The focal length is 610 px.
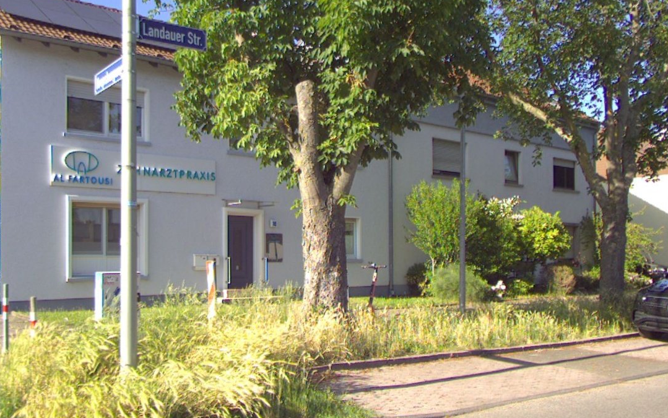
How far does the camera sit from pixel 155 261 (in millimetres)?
15311

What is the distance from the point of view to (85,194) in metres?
14.0

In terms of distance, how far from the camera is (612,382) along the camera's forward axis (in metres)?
7.78

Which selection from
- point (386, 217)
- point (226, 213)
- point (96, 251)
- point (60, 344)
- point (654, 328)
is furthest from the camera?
point (386, 217)

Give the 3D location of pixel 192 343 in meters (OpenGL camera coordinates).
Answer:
(-1.55, -1.41, -6.50)

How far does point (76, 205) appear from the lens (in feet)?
46.7

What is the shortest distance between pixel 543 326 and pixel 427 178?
11.7 m

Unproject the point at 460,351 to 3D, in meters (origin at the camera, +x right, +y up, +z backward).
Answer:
(1.89, -2.07, -9.46)

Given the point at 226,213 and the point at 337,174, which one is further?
the point at 226,213

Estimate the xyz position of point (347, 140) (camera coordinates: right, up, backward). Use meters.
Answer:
(0.16, 0.92, -8.72)

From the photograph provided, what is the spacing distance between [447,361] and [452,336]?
1.22 meters

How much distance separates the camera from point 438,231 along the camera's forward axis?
20.4m

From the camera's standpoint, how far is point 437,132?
23.4m

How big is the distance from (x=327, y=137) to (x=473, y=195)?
15.9m

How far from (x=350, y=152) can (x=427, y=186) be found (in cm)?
1247

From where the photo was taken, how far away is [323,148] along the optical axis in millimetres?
8863

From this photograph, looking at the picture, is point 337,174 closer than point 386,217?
Yes

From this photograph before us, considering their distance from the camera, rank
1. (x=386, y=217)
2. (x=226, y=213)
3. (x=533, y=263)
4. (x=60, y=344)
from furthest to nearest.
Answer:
(x=533, y=263) > (x=386, y=217) > (x=226, y=213) > (x=60, y=344)

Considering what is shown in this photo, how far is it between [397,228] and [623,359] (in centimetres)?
1231

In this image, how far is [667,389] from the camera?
7426 millimetres

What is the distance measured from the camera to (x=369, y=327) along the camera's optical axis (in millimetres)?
9005

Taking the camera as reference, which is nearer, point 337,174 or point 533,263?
point 337,174

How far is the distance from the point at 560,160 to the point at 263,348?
84.7ft
